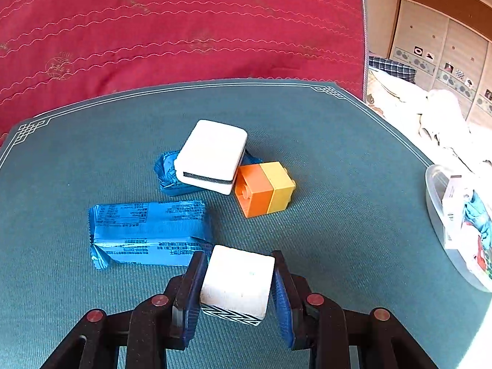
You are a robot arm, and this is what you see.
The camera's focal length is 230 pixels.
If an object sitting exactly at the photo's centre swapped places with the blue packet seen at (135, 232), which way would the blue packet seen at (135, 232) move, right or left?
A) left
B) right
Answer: B
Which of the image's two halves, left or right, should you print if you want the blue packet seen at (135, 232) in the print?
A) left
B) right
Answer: A
